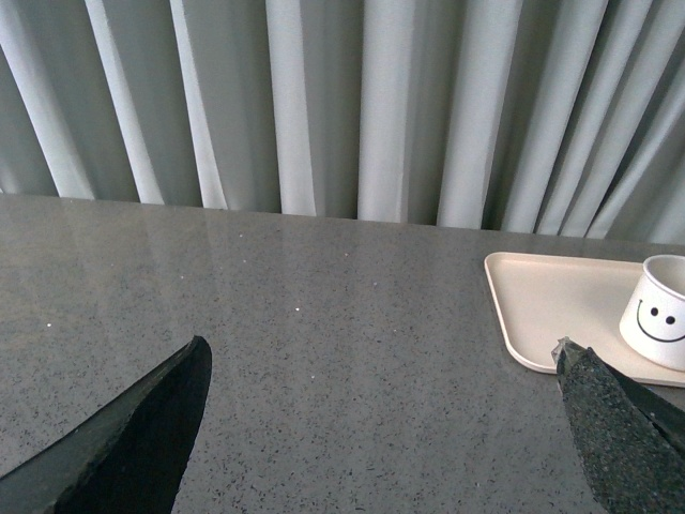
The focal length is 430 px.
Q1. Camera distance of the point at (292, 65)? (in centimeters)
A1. 56.8

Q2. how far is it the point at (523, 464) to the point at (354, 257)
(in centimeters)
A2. 33.9

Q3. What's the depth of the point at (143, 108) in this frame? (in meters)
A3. 0.640

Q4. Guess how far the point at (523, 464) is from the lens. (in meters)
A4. 0.332

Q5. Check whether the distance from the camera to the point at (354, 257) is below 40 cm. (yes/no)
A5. no

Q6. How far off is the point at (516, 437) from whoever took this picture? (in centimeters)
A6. 35.3

